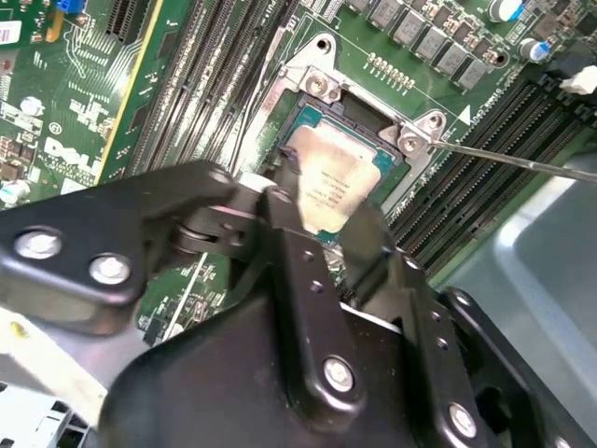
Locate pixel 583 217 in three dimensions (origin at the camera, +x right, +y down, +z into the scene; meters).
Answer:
(0.120, -0.001, 0.154)

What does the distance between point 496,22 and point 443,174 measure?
61 millimetres

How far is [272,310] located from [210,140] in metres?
0.103

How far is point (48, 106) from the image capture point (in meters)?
0.156

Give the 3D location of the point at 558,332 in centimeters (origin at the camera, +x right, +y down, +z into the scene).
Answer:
(9.9, 4.2, 13.8)

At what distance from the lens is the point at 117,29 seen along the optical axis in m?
0.133

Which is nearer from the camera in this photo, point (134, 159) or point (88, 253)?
point (88, 253)

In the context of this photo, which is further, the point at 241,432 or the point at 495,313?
the point at 495,313

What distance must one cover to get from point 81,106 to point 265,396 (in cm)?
15.0

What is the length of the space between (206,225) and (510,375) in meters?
0.091

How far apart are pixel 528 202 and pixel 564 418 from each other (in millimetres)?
115

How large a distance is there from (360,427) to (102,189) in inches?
2.81

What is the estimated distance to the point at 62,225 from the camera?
0.067 m

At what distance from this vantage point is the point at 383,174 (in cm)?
16.3

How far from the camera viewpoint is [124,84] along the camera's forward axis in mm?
151

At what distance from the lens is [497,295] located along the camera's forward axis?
16.9cm

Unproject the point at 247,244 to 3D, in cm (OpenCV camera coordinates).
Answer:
(-1.5, 0.7, 11.1)

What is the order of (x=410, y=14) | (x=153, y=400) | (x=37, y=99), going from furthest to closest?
(x=37, y=99), (x=410, y=14), (x=153, y=400)

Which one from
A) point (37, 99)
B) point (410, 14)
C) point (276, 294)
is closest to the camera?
point (276, 294)

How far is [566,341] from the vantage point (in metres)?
0.134

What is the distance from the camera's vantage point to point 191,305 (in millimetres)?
214

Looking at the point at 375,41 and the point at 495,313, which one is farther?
the point at 495,313

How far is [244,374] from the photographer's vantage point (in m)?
0.063
